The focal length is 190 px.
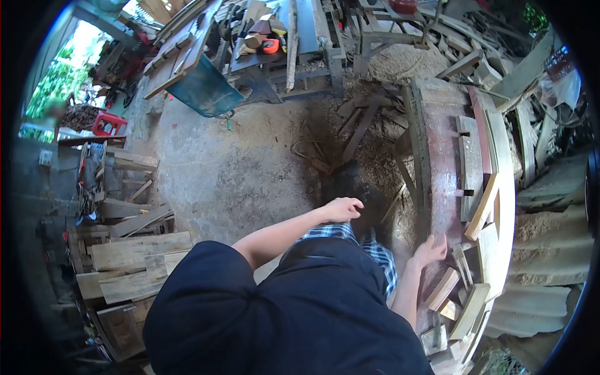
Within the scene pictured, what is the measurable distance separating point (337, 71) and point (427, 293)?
1240 millimetres

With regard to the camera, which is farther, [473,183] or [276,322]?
[473,183]

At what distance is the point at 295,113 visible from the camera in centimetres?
135.0

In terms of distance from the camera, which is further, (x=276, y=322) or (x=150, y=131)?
(x=150, y=131)

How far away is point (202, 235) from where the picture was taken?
1.453m

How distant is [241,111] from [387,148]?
3.795 ft

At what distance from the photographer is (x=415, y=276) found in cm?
39.7

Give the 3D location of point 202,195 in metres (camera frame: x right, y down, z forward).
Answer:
(-0.894, 0.053, 1.488)

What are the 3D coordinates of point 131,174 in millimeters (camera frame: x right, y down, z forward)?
(-2052, -180, 1562)

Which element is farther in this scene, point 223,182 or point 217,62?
point 223,182

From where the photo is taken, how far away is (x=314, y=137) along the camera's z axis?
1321mm

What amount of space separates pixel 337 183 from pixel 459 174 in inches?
32.01

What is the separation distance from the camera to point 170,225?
63.60 inches

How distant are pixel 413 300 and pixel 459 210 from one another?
1.491 ft

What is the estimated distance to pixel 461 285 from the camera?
50.5 centimetres

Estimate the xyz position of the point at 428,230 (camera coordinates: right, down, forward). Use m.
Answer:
(0.469, 0.157, 0.615)

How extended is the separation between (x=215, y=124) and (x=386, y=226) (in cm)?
163.4

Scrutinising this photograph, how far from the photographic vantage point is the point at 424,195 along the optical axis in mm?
659

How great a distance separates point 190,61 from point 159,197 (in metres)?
1.568

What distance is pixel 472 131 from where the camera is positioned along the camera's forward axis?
0.541 m

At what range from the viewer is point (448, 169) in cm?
59.9

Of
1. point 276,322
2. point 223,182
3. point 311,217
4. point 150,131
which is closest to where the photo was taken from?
point 276,322

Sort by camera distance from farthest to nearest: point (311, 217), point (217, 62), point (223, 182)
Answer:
point (223, 182), point (217, 62), point (311, 217)
